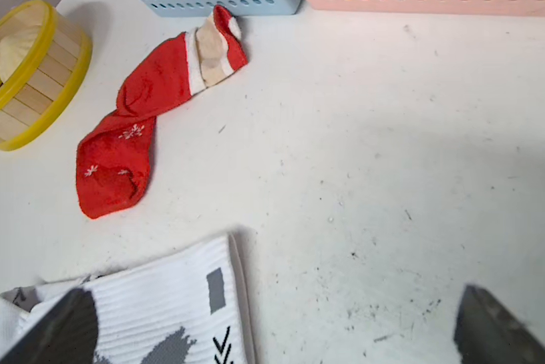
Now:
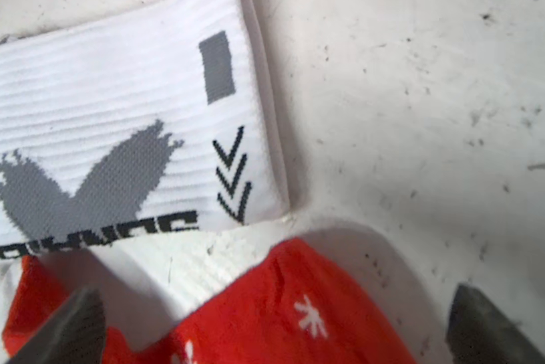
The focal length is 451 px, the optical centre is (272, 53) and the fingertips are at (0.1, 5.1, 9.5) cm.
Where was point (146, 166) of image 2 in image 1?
[173, 357]
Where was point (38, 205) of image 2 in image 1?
out of view
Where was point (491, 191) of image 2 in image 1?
[358, 357]
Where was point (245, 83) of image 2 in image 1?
[231, 299]
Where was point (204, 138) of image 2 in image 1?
[207, 336]
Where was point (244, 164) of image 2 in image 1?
[229, 350]
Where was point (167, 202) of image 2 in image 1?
out of view
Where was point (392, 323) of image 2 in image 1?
out of view
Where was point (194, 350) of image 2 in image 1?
out of view
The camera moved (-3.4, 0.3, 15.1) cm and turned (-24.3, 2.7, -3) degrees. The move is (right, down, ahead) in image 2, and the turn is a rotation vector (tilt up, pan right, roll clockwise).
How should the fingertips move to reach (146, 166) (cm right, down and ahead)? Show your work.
Same point in image 1: (173, 357)
Lens distortion: small, but non-square pixels can throw off triangulation
Depth by eye: about 16.0 cm
Right of the camera: about -4.5 cm
Down from the camera: about 3.7 cm
Offset = (right, down, depth) - fingertips = (-4.5, 3.7, 16.0) - (0.1, 5.1, 9.5) = (-4.6, -1.4, 6.5) cm
Between the fingers? no
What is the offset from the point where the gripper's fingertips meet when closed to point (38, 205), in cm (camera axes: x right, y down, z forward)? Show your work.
Same point in image 1: out of view, so can't triangulate
Depth by eye: about 16.4 cm
Right of the camera: about -8.5 cm
Down from the camera: about 5.2 cm
Offset = (right, down, depth) - fingertips = (-8.5, 5.2, 16.4) - (0.1, 5.1, 9.5) = (-8.6, 0.1, 6.9) cm
Between the fingers? no
